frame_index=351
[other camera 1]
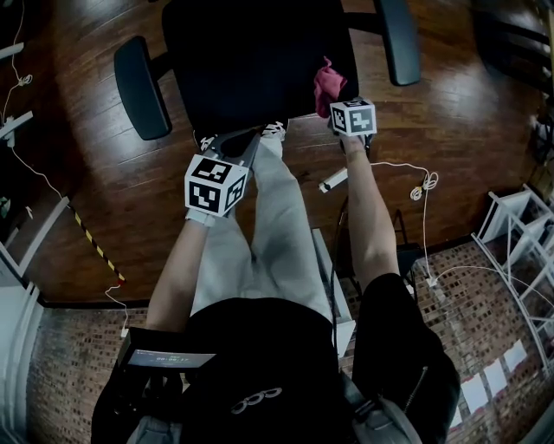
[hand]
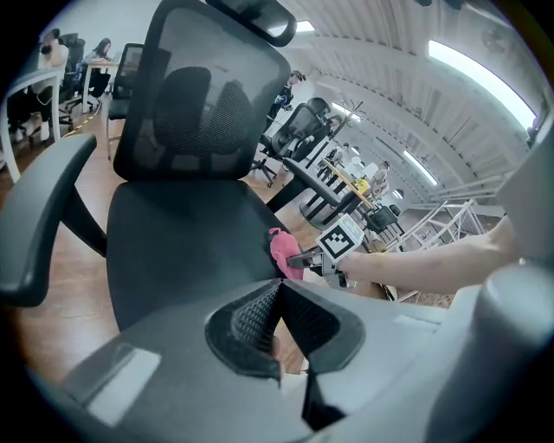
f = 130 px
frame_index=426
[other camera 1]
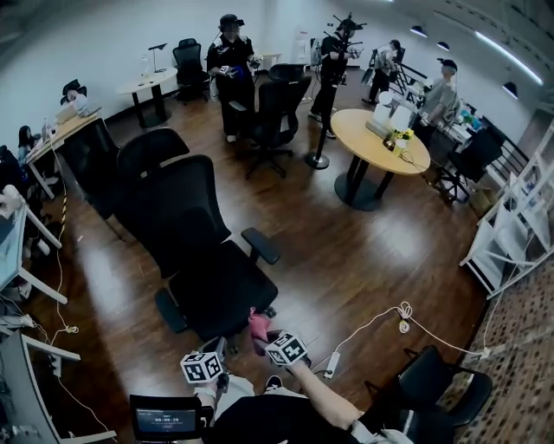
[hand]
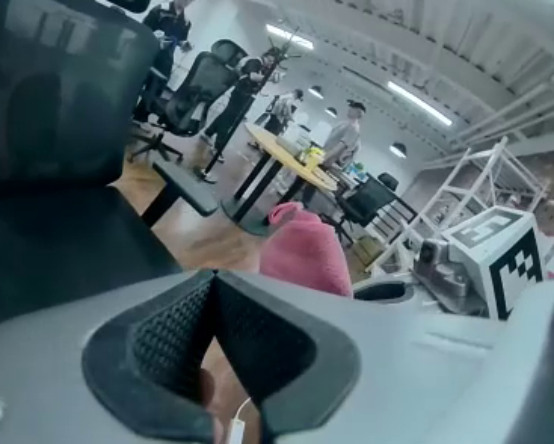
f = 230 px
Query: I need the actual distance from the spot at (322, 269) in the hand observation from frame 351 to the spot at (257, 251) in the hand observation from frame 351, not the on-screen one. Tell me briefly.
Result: It comes to 0.170 m.
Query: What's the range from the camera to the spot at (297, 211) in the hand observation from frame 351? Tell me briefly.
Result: Roughly 1.724 m from the viewpoint.
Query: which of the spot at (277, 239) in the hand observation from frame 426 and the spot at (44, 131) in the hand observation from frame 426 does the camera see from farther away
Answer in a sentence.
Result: The spot at (44, 131) in the hand observation from frame 426 is further away.
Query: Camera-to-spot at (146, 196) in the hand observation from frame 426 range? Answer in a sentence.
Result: The camera is 1.382 m from the spot at (146, 196) in the hand observation from frame 426.
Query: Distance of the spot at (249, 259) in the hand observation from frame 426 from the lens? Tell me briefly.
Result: The depth is 1.669 m.
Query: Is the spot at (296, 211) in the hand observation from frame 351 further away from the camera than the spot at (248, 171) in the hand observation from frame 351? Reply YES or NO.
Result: YES
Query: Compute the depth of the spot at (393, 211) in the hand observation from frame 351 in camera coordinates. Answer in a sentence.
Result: The camera is 2.432 m from the spot at (393, 211) in the hand observation from frame 351.
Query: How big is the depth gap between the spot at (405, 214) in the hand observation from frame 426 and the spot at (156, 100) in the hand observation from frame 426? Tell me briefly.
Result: By about 3.210 m.
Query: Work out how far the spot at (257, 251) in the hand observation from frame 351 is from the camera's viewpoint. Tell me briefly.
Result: I'd say 0.344 m.
